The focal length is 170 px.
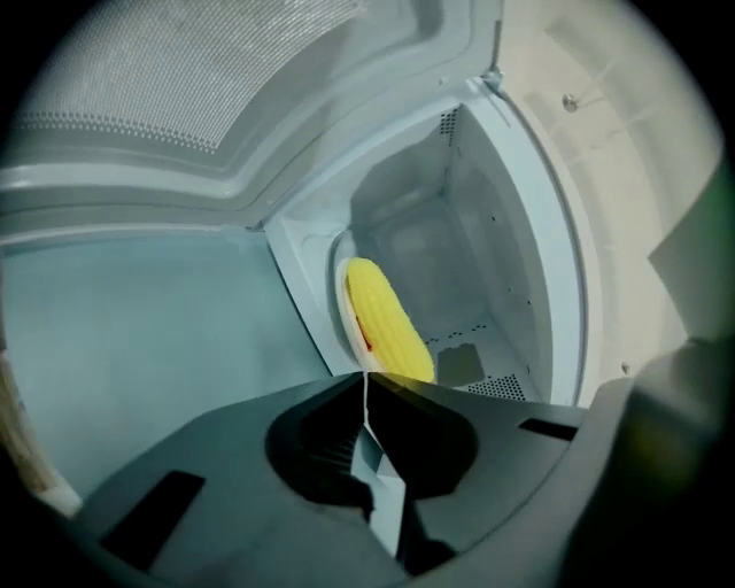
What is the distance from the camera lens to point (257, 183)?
10.8 cm

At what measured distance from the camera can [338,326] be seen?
16.4 centimetres

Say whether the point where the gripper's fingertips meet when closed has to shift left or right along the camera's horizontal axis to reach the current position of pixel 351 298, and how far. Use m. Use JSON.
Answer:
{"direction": "left", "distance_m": 0.023}

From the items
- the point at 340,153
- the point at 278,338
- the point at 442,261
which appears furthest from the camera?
the point at 442,261

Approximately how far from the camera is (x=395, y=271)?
0.34 meters

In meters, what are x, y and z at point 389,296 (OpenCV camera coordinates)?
(0.023, 0.004, 0.175)

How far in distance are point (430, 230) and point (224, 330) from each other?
0.34 meters

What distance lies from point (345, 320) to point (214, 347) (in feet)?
0.36

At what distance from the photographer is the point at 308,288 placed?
0.515 ft

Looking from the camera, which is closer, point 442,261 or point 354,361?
point 354,361

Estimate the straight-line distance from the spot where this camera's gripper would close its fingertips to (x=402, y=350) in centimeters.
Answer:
6.5

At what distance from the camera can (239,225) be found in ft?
0.46

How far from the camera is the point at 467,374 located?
21.8cm

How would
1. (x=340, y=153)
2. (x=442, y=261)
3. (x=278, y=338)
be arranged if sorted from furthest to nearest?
(x=442, y=261) > (x=278, y=338) > (x=340, y=153)

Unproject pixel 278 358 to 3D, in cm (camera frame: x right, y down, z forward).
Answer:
(-8.3, 6.2, 14.6)

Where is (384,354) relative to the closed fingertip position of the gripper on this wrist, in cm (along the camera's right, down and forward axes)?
(0.9, 0.9, 5.9)

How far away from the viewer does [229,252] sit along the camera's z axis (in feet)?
0.43

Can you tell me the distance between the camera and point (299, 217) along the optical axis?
16.5 centimetres

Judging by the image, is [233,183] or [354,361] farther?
[354,361]

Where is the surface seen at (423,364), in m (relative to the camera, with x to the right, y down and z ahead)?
(0.060, 0.077, 0.174)

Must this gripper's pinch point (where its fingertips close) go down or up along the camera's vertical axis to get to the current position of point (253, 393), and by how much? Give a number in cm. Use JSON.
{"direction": "down", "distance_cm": 2.8}

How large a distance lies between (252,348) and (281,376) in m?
0.04

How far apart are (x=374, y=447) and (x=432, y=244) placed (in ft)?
1.14

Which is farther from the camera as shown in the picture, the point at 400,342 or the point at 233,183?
the point at 400,342

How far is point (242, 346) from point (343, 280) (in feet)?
0.35

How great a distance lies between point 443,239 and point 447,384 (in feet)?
0.82

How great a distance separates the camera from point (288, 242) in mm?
154
